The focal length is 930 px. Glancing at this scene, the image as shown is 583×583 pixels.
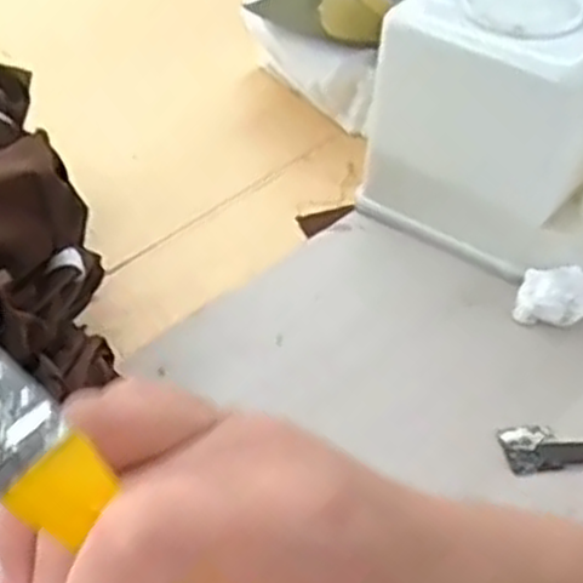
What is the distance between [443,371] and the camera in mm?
630

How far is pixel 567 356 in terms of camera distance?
651 millimetres

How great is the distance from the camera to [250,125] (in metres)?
0.910

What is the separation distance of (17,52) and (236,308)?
1.379 feet

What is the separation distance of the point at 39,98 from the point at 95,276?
0.335m

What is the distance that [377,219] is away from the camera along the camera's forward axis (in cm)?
76.4

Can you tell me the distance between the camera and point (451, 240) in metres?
0.738

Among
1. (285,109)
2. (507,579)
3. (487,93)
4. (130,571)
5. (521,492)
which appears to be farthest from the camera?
(285,109)

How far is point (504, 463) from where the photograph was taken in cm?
57.8

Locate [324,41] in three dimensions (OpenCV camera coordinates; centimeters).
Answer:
(2.6, -20.4, 83.4)

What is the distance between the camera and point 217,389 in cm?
61.6

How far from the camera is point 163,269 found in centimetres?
70.1

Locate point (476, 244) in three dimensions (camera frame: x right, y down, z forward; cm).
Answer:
(14.0, -3.2, 72.8)

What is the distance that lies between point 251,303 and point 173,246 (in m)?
0.087

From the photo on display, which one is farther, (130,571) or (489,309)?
(489,309)

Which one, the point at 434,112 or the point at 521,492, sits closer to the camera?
the point at 521,492

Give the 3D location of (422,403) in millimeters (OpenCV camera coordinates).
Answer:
(86, 75, 615)

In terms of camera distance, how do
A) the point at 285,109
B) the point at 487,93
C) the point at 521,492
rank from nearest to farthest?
the point at 521,492, the point at 487,93, the point at 285,109

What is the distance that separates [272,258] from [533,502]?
27.1 cm

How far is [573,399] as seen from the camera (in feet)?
2.022

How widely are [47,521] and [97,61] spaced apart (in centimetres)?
82.3

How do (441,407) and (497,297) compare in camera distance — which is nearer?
(441,407)

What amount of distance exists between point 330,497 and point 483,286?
1.794 feet
